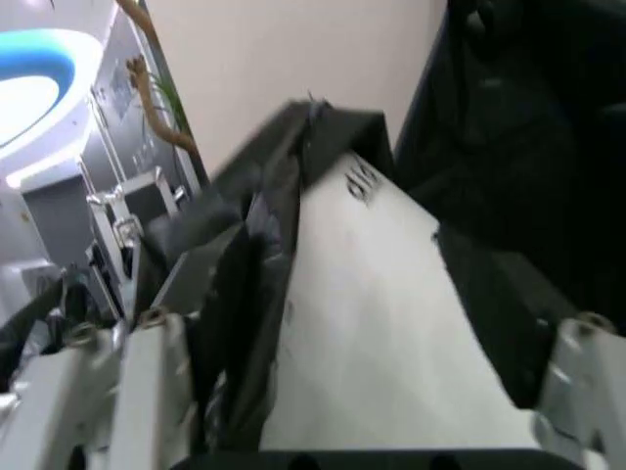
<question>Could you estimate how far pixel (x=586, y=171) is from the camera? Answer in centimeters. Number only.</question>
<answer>27.3</answer>
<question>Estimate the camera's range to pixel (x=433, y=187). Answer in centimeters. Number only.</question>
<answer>36.0</answer>
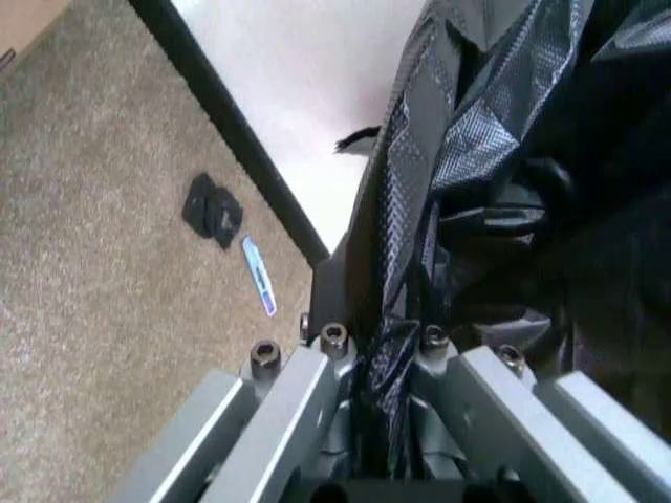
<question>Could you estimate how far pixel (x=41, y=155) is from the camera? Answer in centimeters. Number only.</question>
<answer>31.7</answer>
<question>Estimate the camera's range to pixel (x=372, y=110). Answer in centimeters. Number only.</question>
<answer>40.1</answer>
